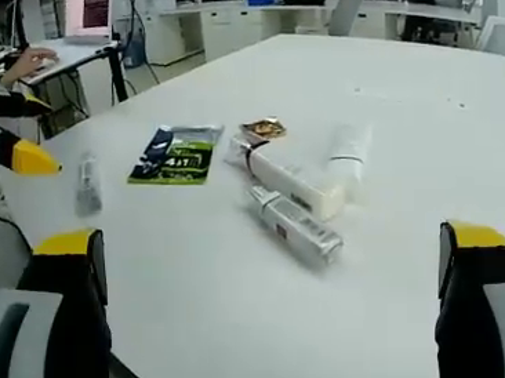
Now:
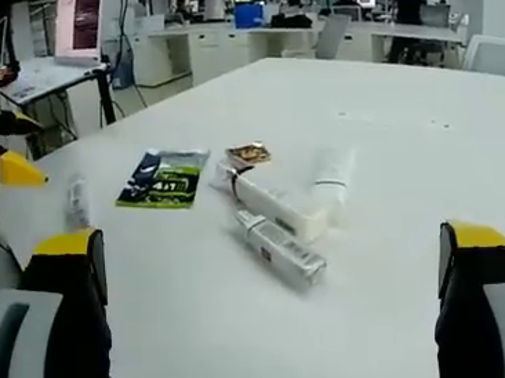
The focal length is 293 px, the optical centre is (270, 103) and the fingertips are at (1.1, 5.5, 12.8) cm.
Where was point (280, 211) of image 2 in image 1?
[296, 187]
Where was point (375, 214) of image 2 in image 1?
[392, 191]
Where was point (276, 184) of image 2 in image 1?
[292, 160]
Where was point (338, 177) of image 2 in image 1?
[354, 152]
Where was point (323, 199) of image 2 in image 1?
[339, 175]
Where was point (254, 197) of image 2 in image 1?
[269, 173]
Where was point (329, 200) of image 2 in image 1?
[345, 176]
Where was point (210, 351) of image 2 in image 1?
[224, 331]
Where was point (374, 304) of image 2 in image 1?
[390, 283]
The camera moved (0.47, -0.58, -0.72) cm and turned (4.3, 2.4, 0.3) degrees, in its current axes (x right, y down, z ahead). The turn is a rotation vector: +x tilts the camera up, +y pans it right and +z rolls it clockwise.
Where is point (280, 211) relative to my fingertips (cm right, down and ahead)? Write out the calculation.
Same point in image 1: (296, 187)
Lens distortion: small
With the camera's turn undone = (296, 187) rotated by (-4.3, -2.4, -0.3) degrees = (285, 211)
Disparity in x = 285 - 280 = 5 px, too small to triangulate
Depth: about 29.1 cm
Right of the camera: about 1.1 cm
Down from the camera: about 11.4 cm
From the fingertips = (right, down, depth) - fingertips = (1.1, 11.4, 29.1) - (1.1, 5.5, 12.8) = (0.0, 5.9, 16.3) cm
If I closed now, would that point be between the fingertips? no
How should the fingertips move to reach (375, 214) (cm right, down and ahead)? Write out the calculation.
Same point in image 1: (392, 191)
Lens distortion: too large to triangulate
Depth: about 31.5 cm
Right of the camera: about 12.6 cm
Down from the camera: about 13.3 cm
From the fingertips = (right, down, depth) - fingertips = (12.6, 13.3, 31.5) - (1.1, 5.5, 12.8) = (11.5, 7.8, 18.7) cm
If I closed now, would that point be between the fingertips? no
